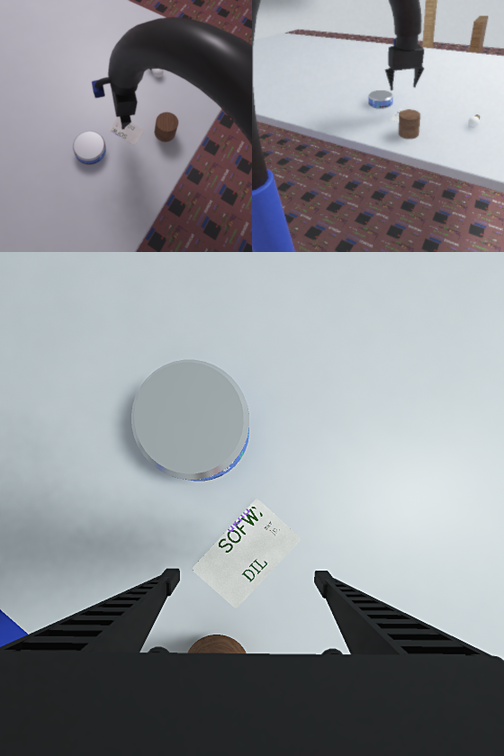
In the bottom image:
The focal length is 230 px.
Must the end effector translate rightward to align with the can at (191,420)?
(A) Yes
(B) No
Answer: (B) No
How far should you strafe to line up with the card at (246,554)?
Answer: 2 millimetres left
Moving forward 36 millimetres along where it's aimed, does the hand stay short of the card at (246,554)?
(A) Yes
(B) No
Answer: (A) Yes
